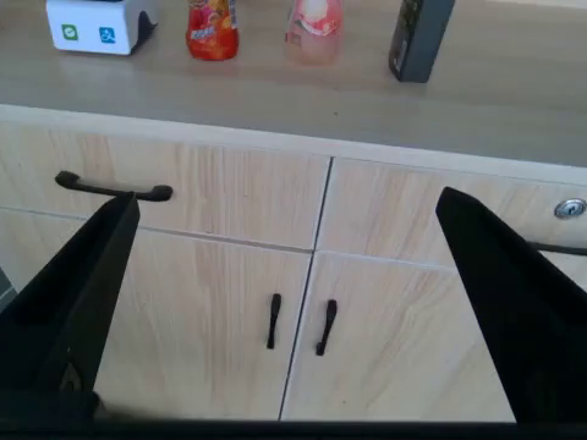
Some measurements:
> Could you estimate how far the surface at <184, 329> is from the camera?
Relative to the camera, the surface at <184, 329> sits at a depth of 58.2 cm.
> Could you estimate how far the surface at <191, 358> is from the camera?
Relative to the camera, the surface at <191, 358> sits at a depth of 67.0 cm.
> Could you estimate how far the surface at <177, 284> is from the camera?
Relative to the camera, the surface at <177, 284> sits at a depth of 49.0 cm.
